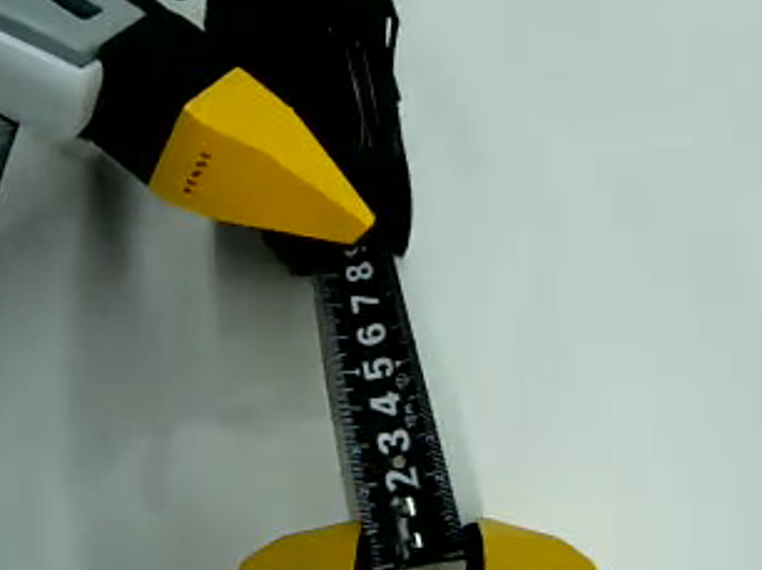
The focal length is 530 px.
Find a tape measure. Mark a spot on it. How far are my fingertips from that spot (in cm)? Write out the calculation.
Where the fingertips would meet: at (436, 504), depth ≈ 12.5 cm
Tape measure: at (377, 389), depth ≈ 12.5 cm
Ahead = object depth - fingertip depth = 12.5 - 12.5 = 0.0 cm
Right of the fingertips ≈ -1.5 cm
Down from the fingertips ≈ -3.1 cm
Distance = √(ahead² + right² + down²) = √(0.0² + (-1.5)² + (-3.1)²) = 3.4 cm
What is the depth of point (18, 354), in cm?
15.9
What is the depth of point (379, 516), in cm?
11.0
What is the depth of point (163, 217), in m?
0.18
